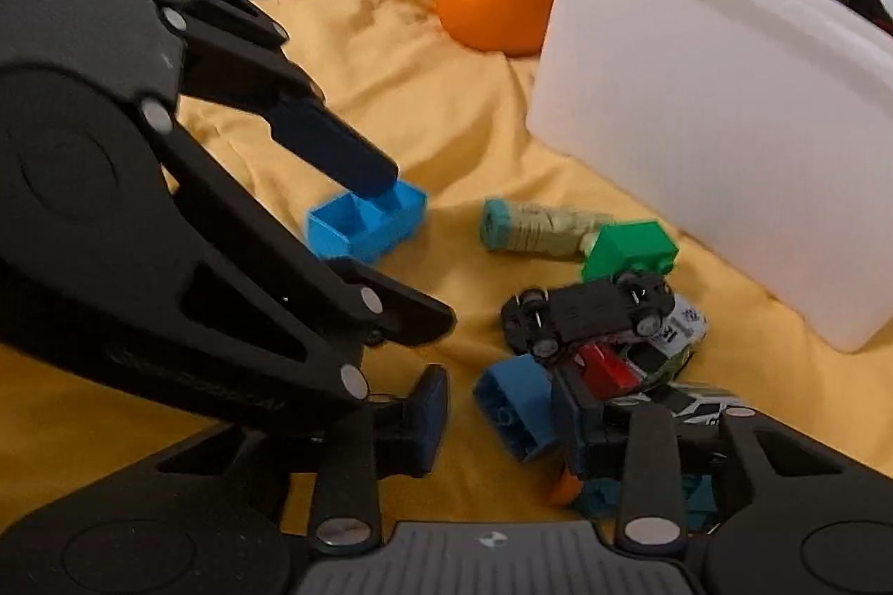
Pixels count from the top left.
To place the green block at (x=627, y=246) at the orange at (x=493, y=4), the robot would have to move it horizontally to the left in the image.
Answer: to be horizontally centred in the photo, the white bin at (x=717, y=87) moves left.
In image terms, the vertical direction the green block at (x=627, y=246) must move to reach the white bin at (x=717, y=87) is up.
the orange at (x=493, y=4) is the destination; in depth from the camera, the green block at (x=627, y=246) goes farther
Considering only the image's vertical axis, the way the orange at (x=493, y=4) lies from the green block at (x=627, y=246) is up.
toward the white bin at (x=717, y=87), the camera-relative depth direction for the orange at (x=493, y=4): closer
